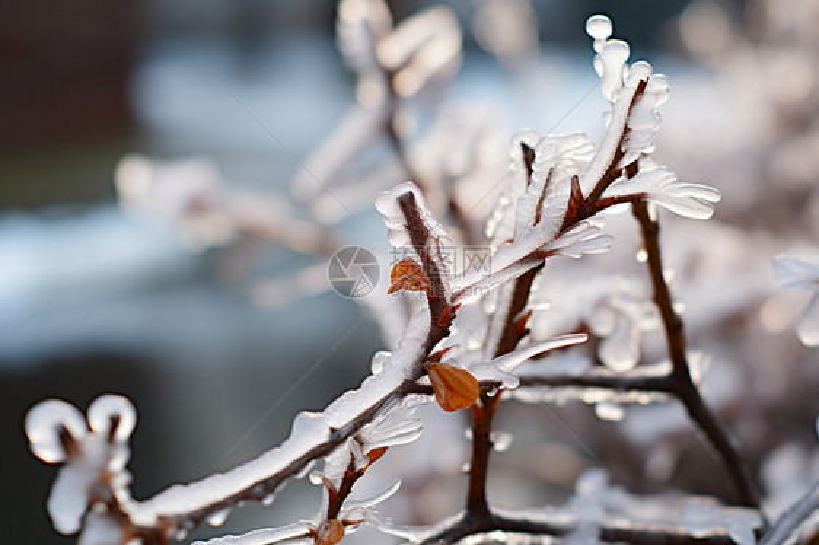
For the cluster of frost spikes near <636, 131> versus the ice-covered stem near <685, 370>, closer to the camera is the cluster of frost spikes.
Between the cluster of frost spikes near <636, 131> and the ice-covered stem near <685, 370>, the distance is 5.5cm.
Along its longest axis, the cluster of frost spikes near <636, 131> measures 2.8cm.
